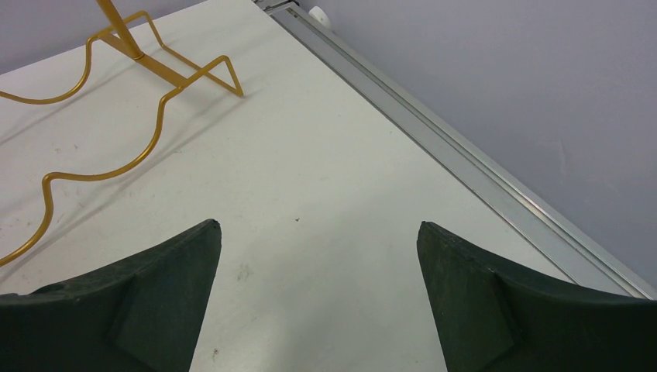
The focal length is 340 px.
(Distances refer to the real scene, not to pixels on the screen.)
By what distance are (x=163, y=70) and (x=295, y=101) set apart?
0.123 m

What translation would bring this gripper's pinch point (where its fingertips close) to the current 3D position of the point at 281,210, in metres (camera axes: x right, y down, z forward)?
(-0.032, 0.002, 0.120)

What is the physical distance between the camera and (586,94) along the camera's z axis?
0.236m

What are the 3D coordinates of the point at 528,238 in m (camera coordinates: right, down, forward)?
(0.153, 0.040, 0.253)

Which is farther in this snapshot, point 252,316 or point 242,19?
point 242,19

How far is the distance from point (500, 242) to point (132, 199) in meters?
0.295

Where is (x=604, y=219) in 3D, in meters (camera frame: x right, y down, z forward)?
(0.224, 0.027, 0.267)

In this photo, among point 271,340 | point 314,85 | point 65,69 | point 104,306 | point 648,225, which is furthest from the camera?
point 65,69

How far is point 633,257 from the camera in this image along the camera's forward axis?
0.262 m

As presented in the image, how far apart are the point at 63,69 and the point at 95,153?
15.7cm

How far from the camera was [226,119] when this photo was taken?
331 millimetres

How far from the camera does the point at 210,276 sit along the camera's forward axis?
0.133 m

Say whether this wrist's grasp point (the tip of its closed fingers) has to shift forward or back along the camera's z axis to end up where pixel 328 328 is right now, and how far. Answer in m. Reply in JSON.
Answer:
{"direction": "forward", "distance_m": 0.068}

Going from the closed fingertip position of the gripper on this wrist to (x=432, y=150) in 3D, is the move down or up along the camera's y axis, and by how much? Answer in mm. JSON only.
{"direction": "up", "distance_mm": 51}

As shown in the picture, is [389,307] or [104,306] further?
[389,307]

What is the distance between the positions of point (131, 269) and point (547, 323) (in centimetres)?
9.7

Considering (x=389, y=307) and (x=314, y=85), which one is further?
(x=314, y=85)

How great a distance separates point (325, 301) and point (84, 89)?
35.2 centimetres

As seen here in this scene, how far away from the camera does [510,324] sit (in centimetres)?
7.6

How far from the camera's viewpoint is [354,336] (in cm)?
21.4

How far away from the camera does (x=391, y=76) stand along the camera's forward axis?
1.330 ft

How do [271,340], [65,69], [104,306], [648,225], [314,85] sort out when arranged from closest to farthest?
[104,306] < [271,340] < [648,225] < [314,85] < [65,69]

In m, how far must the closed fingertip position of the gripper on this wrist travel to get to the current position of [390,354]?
0.112

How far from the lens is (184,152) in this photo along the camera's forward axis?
12.15 inches

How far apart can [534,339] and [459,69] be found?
0.301 m

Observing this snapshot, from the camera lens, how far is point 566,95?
0.812 ft

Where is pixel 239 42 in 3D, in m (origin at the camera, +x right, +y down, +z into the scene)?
(-0.105, -0.173, 0.404)
